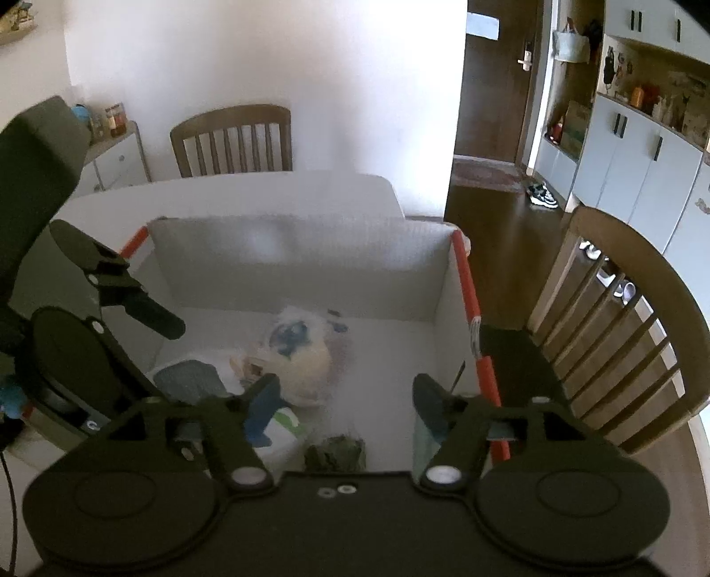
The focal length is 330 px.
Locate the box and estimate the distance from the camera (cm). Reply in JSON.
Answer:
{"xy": [310, 262], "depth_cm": 27.7}

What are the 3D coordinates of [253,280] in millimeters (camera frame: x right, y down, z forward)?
(-87, -21, 296)

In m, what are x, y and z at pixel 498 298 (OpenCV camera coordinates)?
(0.710, -0.025, 1.440)

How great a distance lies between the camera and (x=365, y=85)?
97.3 cm

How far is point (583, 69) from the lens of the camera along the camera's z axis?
1525mm

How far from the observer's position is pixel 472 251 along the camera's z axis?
1686mm

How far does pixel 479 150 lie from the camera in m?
2.555

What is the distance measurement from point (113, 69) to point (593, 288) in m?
2.511

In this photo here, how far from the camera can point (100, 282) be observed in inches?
5.66

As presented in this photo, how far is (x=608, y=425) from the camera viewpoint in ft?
1.431

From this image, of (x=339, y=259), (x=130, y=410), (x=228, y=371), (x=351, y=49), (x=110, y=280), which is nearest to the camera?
(x=130, y=410)

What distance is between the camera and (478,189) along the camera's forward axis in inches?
87.28

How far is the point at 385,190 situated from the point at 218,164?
895mm

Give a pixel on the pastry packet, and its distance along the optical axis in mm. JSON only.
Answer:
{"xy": [301, 350], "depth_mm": 237}

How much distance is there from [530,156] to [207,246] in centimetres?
298.9

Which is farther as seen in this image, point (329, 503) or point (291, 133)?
point (291, 133)

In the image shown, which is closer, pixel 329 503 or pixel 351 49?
pixel 329 503

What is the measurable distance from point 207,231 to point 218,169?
1.055 metres

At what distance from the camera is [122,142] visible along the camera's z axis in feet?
3.138
